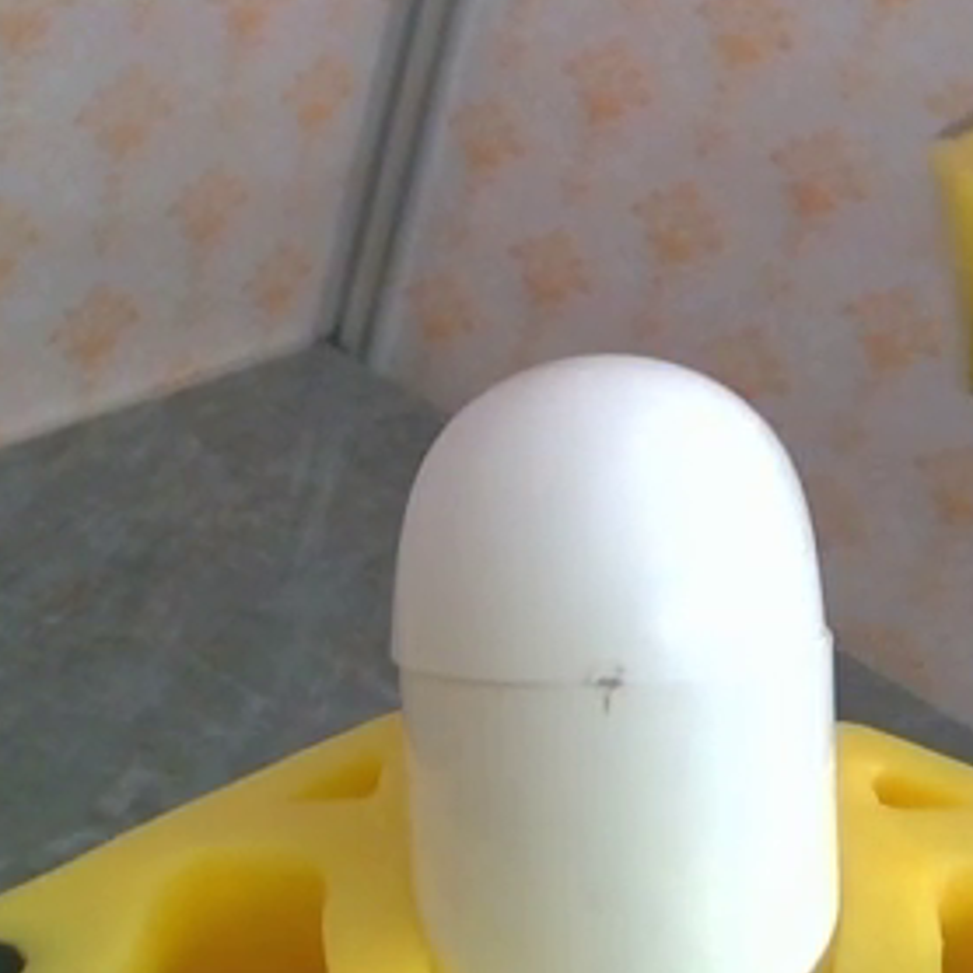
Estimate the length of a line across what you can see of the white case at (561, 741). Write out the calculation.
True size ~ 2.0 cm
Endpoints: (407, 747), (834, 731)
Size in pixels = sqrt((834 - 407)**2 + (747 - 731)**2) = 427 px
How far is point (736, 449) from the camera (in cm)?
6.7
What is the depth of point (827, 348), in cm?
77.4
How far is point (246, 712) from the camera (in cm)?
57.2
